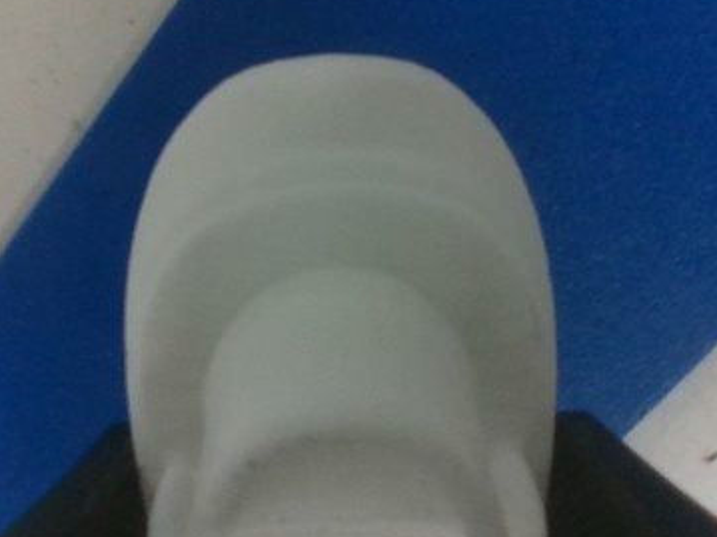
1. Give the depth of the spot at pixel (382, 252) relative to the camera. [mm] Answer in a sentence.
The estimated depth of the spot at pixel (382, 252) from the camera is 118 millimeters.
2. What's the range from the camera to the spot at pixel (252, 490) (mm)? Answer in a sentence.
The estimated depth of the spot at pixel (252, 490) from the camera is 105 millimeters.
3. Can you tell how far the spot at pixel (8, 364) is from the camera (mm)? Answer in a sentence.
The spot at pixel (8, 364) lies at roughly 136 millimeters from the camera.
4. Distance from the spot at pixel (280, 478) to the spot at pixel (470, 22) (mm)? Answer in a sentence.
Measured in 3D, the distance from the spot at pixel (470, 22) to the spot at pixel (280, 478) is 64 millimeters.
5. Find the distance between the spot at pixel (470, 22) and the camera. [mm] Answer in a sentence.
Looking through the camera, the spot at pixel (470, 22) is about 121 millimeters away.
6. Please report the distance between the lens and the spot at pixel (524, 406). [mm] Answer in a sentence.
The camera is separated from the spot at pixel (524, 406) by 131 millimeters.
